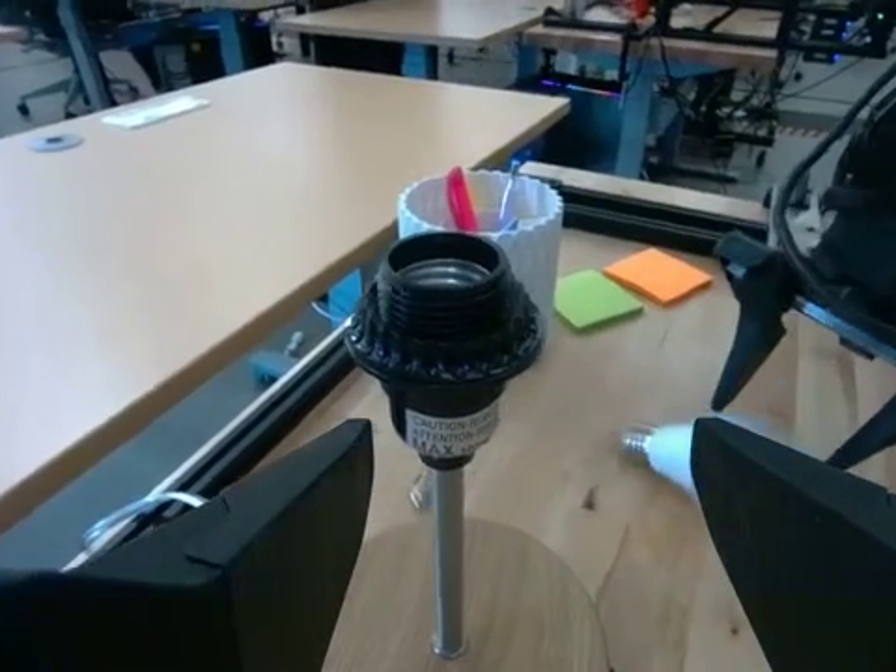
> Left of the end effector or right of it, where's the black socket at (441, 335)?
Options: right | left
left
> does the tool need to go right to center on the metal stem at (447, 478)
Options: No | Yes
No
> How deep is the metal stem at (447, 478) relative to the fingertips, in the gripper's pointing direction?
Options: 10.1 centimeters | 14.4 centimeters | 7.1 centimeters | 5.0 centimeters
7.1 centimeters
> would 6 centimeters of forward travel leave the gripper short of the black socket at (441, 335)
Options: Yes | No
No
